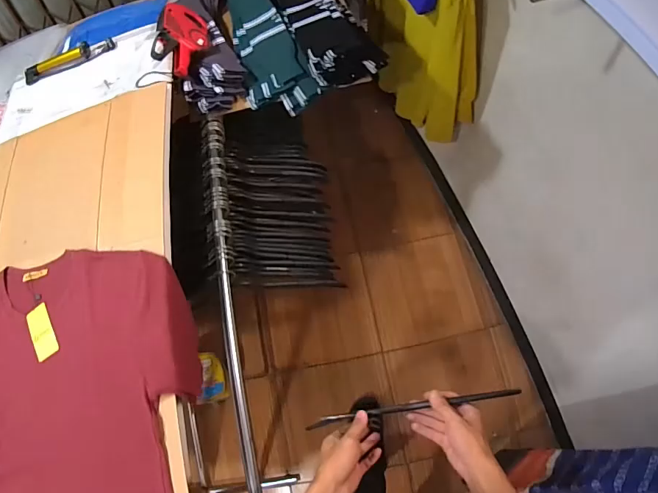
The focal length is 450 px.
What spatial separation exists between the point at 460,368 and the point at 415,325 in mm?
221

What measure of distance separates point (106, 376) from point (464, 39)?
3.816 feet

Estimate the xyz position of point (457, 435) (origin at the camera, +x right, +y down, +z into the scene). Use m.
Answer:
(0.175, 0.256, 0.557)

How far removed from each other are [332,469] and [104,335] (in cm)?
36.2

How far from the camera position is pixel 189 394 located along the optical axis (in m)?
0.576

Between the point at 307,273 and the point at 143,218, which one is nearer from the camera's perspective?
the point at 143,218

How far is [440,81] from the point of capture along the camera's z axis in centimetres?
125.8

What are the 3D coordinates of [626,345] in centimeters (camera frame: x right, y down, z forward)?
(82.1, 26.9, 102.7)

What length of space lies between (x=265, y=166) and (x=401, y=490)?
3.543 feet

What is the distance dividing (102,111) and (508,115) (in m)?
1.106

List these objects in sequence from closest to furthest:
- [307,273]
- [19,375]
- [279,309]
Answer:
1. [19,375]
2. [307,273]
3. [279,309]

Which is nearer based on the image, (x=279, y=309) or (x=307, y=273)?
(x=307, y=273)

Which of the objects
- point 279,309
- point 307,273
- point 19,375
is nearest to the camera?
point 19,375

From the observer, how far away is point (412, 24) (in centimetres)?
123.8

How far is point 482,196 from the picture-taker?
1487 mm

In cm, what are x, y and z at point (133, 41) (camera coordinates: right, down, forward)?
(-45.1, -47.6, 89.7)

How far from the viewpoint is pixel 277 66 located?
0.923 m

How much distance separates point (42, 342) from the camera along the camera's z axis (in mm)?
589

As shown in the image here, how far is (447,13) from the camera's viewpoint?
3.497ft

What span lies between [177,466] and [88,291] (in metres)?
0.294

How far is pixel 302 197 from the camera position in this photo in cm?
99.1

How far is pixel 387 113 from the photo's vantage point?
6.220ft
